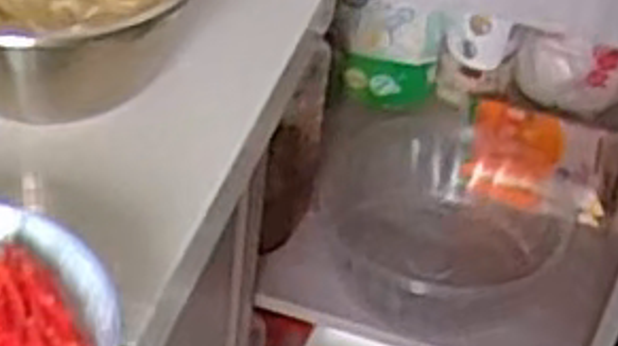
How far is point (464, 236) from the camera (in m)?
1.155
